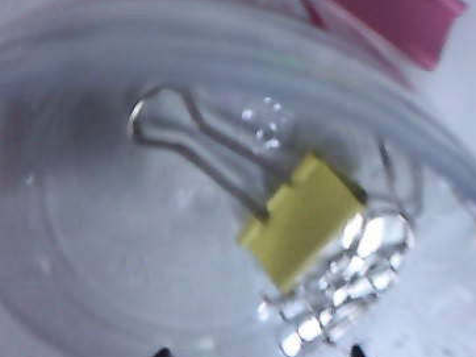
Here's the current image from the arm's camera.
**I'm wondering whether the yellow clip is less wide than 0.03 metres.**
yes

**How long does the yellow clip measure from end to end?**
Best guess, 0.026 metres.

